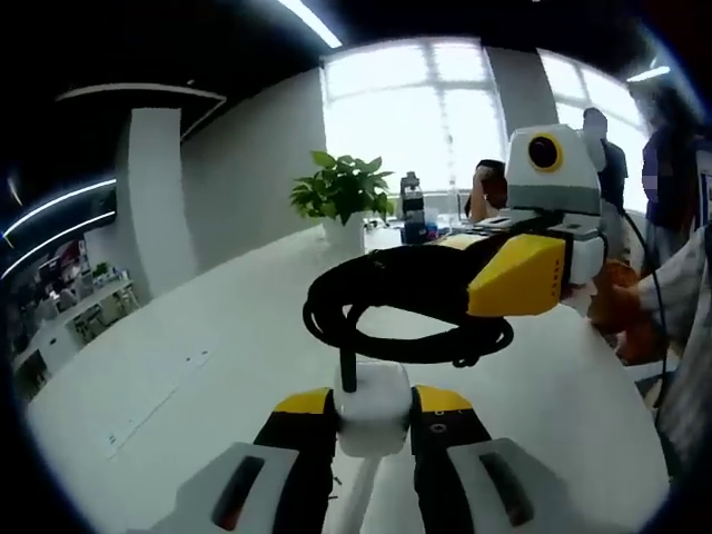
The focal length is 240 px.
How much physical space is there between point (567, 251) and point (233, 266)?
0.99m

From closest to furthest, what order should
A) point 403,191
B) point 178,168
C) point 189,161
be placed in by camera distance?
point 403,191 → point 178,168 → point 189,161

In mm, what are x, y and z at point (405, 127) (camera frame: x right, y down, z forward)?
(371, -1435, 1877)

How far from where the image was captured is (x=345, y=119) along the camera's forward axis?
6.400ft

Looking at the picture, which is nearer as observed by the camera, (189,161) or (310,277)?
(310,277)

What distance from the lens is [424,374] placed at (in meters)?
0.23

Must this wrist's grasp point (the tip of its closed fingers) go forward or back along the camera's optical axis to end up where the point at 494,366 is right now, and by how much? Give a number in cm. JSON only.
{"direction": "forward", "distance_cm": 9.7}

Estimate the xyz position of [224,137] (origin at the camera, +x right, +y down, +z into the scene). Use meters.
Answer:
(-1.751, -1.744, 2.119)

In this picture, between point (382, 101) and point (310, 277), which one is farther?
point (382, 101)

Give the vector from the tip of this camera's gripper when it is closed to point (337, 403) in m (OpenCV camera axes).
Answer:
(-0.010, 0.004, -0.031)

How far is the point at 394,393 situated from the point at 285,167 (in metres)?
2.53

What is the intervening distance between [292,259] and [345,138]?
1817mm

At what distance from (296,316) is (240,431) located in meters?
0.24

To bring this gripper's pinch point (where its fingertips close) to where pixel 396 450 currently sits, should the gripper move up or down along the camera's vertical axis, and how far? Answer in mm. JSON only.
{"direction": "down", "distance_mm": 35}

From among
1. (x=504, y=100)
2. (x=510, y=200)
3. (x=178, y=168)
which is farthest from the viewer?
(x=178, y=168)

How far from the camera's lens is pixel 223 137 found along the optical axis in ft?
6.96

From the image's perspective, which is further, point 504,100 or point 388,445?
point 504,100

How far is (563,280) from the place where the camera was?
0.06 m

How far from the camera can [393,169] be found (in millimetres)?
2061

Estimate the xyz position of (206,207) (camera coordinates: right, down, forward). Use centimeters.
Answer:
(-213.3, -95.3, 251.0)

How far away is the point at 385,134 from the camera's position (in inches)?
76.36

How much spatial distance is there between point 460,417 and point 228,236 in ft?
10.31

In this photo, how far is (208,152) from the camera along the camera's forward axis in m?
2.23

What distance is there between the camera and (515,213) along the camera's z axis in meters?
0.14

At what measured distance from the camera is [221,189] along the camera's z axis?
2.38m

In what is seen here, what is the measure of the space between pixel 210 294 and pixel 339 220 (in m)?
0.47

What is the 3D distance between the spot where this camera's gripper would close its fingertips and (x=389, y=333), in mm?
197
